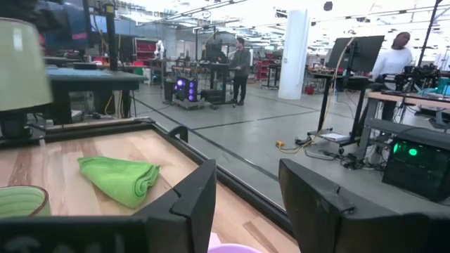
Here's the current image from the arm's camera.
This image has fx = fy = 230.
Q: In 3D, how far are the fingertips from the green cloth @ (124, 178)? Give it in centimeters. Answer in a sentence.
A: The separation between the fingertips and the green cloth @ (124, 178) measures 37.7cm.
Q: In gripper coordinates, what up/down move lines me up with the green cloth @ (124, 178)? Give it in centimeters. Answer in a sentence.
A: In gripper coordinates, the vertical correction needed to align with the green cloth @ (124, 178) is 18.0cm down.
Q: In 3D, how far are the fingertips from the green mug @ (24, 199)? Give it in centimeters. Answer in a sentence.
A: The separation between the fingertips and the green mug @ (24, 199) measures 27.6cm.
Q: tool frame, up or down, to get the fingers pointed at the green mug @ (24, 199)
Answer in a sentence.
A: In the gripper's frame, the vertical direction toward the green mug @ (24, 199) is down.
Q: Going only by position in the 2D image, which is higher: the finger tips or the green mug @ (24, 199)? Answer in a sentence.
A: In the 2D image, the finger tips appear higher than the green mug @ (24, 199).
